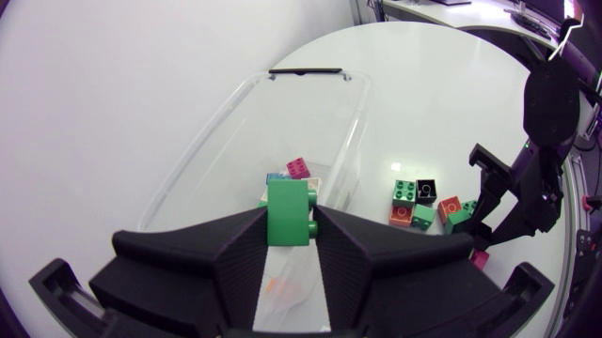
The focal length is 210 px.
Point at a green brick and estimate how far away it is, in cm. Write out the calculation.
Position in the image: (292, 228)
Edges: (292, 180), (292, 245)
Size in pixels = 245 - 180 = 65 px
Physical size ~ 3.0 cm
Depth = focal length * physical size / size in pixels = 210 * 3.0 / 65 = 9.7 cm
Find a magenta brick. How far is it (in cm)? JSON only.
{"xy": [297, 168], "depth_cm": 36.6}
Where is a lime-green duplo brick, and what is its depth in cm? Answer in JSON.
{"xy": [404, 192], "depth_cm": 25.8}
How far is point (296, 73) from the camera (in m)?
0.261
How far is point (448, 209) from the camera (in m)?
0.234
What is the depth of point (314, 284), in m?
0.253
